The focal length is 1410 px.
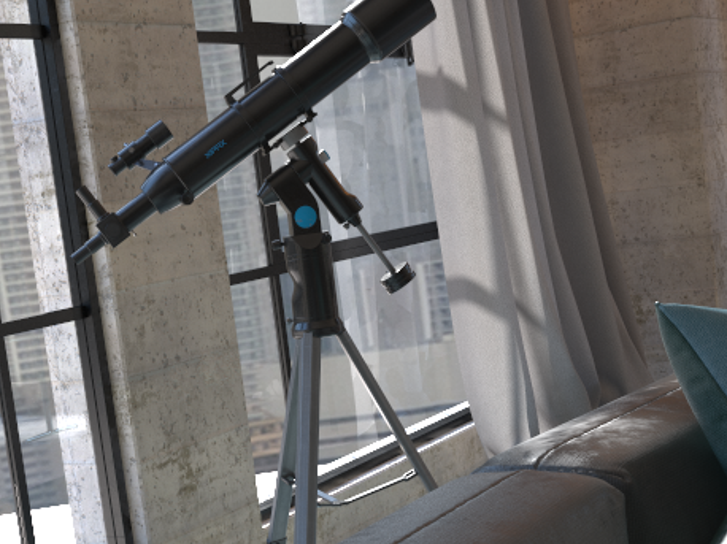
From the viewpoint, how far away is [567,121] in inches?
191

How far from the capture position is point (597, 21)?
5.47 m

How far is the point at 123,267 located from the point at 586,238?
212 cm

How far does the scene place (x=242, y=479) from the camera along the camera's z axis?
138 inches

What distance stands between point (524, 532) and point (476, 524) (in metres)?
0.04

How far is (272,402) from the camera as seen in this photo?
3.79 meters

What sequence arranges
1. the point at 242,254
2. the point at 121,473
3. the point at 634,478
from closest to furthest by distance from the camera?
the point at 634,478 → the point at 121,473 → the point at 242,254

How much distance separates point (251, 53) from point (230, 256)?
22.3 inches

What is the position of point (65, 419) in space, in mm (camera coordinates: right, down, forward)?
(-658, 325, 3061)

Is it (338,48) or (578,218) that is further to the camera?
(578,218)

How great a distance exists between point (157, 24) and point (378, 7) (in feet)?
2.82

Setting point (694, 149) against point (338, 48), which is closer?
point (338, 48)

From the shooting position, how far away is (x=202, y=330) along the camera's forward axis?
3.41 metres

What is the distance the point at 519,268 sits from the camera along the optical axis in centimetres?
452

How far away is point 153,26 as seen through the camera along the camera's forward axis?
11.0ft

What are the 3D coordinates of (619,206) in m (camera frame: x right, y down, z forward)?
(0.97, -0.24, 5.50)

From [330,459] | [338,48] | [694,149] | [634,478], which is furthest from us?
[694,149]

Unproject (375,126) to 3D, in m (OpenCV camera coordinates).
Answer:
(0.03, -0.45, 4.41)

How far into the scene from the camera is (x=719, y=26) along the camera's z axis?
5.62m

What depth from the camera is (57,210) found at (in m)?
3.10

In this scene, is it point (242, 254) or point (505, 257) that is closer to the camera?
point (242, 254)

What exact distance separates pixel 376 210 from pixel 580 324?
0.86 m

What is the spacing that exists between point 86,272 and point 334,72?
0.81 metres
